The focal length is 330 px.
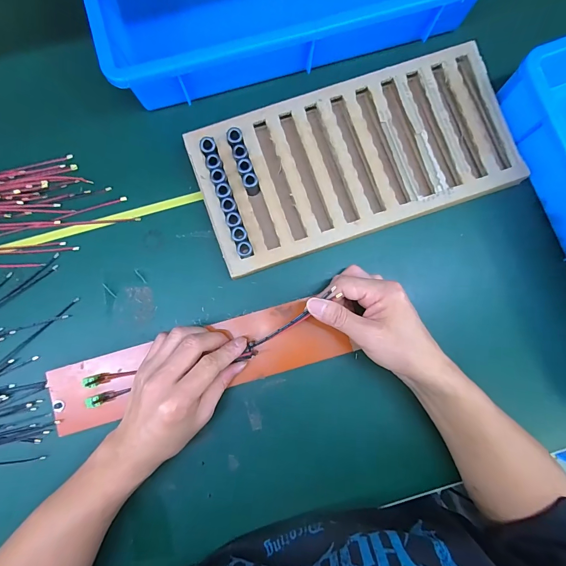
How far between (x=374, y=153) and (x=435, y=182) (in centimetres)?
7.7

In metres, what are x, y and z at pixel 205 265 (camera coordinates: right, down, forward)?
(-0.091, -0.020, 0.389)

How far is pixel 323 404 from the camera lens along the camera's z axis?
1.230 feet

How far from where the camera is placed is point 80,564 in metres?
0.31

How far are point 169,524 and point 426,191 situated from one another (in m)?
0.47

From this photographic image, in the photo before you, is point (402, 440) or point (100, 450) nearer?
point (100, 450)

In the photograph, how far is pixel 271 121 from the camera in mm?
381

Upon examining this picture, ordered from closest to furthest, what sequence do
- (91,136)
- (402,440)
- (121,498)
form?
(121,498), (402,440), (91,136)

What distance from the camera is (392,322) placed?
11.98 inches

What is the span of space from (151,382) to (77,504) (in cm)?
14.0

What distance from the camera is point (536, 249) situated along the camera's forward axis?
0.39m

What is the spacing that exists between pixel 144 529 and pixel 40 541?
0.09 metres

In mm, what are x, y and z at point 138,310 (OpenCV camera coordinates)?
(-167, 31, 384)

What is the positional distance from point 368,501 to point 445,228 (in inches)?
12.80

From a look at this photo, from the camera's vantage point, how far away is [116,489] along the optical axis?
308 millimetres

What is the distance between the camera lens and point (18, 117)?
41.9 cm

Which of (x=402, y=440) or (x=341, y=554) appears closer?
(x=341, y=554)

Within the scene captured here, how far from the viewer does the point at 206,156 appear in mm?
373

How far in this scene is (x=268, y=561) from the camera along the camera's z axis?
1.022ft

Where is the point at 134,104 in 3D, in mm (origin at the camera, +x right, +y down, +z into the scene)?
(-181, -217, 405)

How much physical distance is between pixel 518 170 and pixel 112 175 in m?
0.47

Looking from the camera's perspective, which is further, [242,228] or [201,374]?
[242,228]

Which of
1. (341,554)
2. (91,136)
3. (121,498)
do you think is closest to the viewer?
(341,554)
